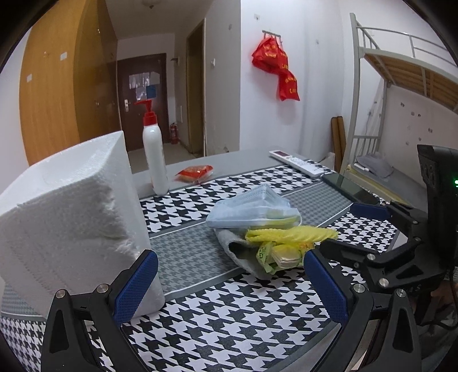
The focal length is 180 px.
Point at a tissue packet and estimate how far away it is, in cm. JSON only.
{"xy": [282, 256], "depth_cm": 16.7}
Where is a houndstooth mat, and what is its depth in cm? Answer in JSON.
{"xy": [229, 329], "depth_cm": 14.3}
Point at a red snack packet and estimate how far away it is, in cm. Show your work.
Pixel: (195, 173)
Edge pixels: (176, 175), (210, 173)
Span in pixels = √((210 - 176)² + (175 - 173)²) = 34 px
Real span ≈ 8.2 cm
Distance from the camera = focal length · real span / span in pixels = 180 · 8.2 / 34 = 43.4 cm
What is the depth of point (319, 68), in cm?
135.0
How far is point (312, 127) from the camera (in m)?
1.718
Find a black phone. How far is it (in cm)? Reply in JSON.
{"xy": [349, 187], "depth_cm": 36.3}
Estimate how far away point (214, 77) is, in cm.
147.6
